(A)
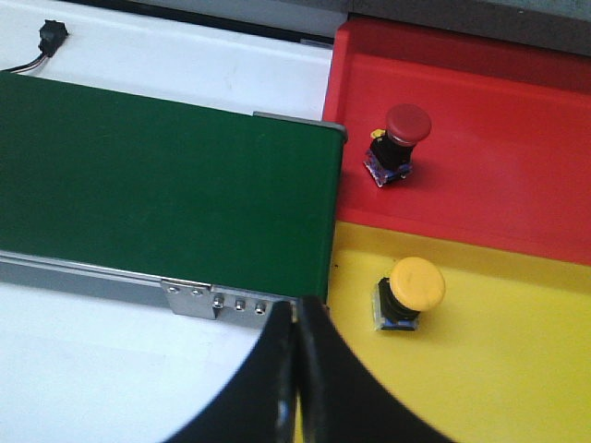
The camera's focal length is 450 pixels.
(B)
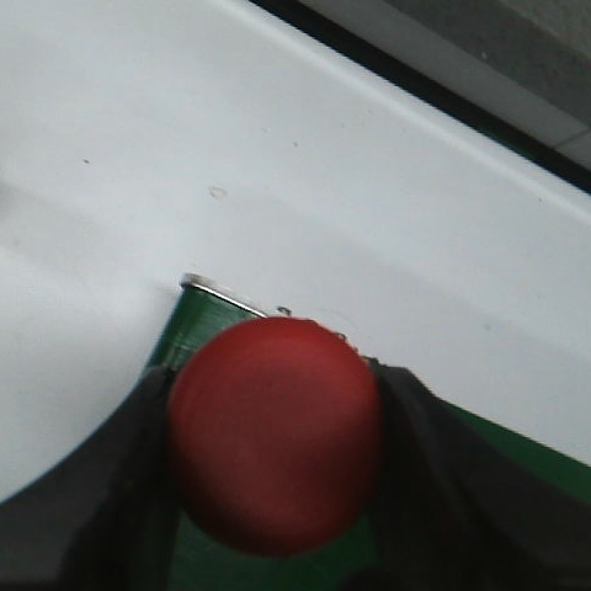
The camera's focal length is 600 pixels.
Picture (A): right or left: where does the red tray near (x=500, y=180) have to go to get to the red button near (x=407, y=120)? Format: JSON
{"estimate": "left"}

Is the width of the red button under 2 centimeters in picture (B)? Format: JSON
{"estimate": false}

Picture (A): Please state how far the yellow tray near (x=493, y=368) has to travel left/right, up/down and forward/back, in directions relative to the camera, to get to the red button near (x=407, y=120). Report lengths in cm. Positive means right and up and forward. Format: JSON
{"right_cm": -6.2, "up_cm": 19.6, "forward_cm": 1.7}

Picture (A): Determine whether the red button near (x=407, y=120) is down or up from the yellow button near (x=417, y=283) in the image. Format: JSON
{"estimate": "up"}

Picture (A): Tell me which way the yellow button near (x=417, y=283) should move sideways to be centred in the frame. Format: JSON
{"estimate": "left"}

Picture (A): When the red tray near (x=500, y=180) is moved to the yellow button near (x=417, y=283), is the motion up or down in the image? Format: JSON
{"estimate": "down"}

